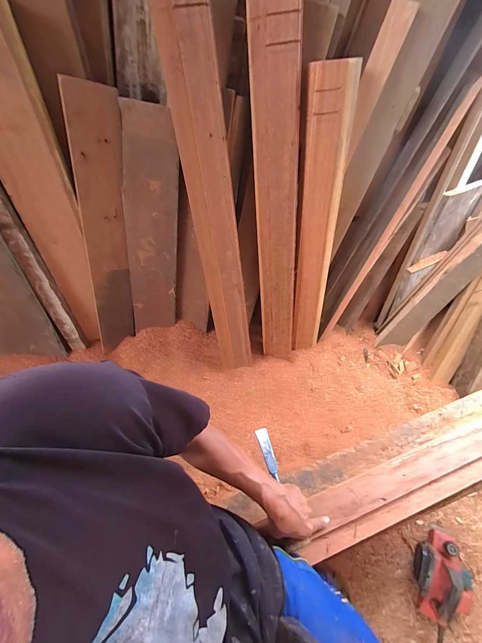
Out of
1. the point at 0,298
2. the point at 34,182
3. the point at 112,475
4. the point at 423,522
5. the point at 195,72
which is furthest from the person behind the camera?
the point at 423,522

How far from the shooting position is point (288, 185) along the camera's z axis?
2.169 feet

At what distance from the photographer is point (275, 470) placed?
60.4cm

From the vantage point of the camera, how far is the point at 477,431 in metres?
0.657

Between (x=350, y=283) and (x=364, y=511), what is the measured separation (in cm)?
69.9

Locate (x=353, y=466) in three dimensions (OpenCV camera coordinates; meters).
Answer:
(0.282, 0.366, 0.677)

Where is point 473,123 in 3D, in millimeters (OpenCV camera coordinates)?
(625, -533, 725)

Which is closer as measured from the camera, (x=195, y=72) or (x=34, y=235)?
(x=195, y=72)

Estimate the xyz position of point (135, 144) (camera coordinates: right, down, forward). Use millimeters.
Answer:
(-234, -392, 603)

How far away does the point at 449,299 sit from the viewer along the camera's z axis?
3.477ft

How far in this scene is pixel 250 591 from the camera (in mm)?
408

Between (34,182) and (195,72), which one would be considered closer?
(195,72)

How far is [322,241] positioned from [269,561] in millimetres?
741

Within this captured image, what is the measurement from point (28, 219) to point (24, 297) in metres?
0.239

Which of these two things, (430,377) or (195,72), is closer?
(195,72)

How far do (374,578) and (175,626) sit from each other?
3.662ft

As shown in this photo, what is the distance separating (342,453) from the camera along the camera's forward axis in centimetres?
69.8

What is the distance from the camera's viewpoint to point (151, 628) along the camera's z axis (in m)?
0.233

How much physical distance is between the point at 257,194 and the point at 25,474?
0.699 meters

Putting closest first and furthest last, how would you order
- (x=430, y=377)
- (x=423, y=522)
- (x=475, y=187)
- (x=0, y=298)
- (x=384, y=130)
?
(x=384, y=130) → (x=0, y=298) → (x=475, y=187) → (x=423, y=522) → (x=430, y=377)

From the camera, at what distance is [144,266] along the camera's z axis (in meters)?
0.797

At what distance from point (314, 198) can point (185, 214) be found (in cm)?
34.3

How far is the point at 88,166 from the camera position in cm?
61.6
